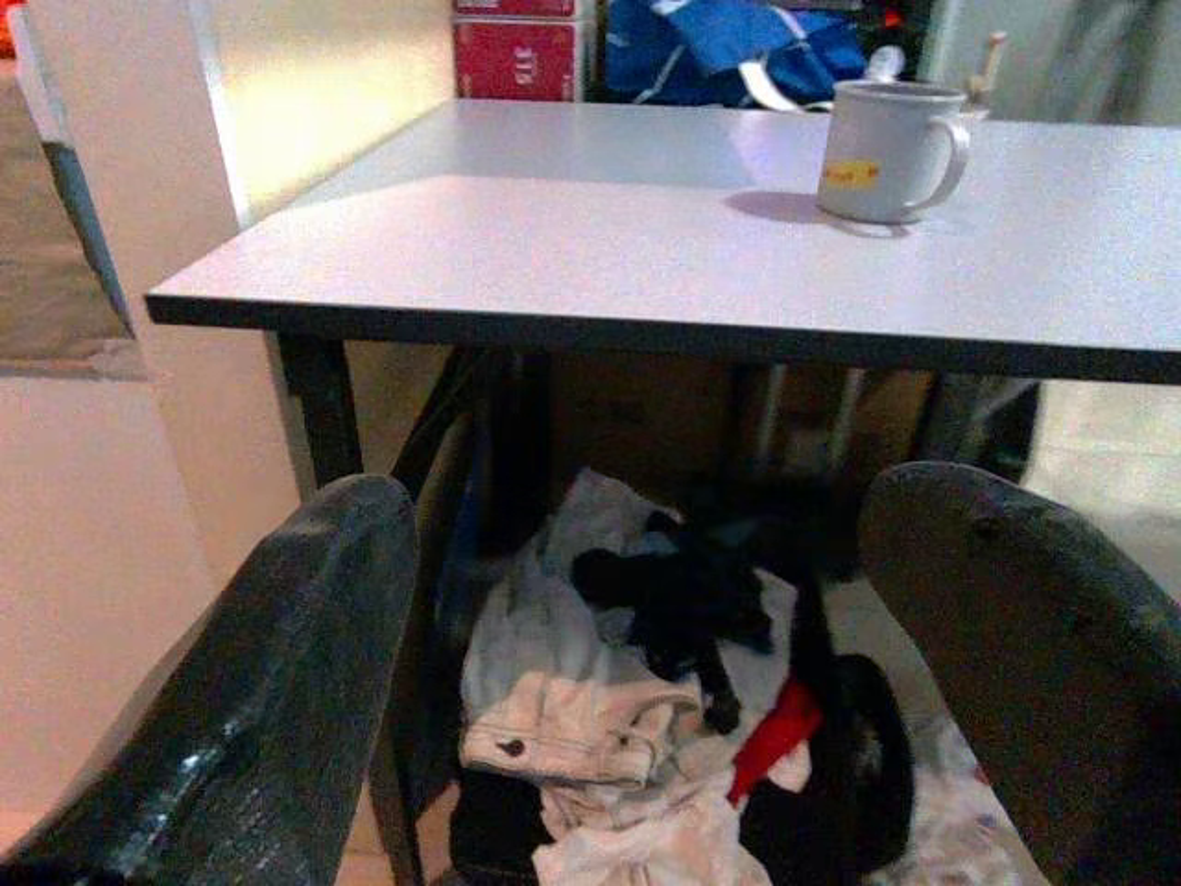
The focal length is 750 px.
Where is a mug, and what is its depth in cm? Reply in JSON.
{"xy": [892, 167], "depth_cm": 46.9}
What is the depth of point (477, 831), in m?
0.691
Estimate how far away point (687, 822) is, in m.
0.666
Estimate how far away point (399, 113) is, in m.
0.731
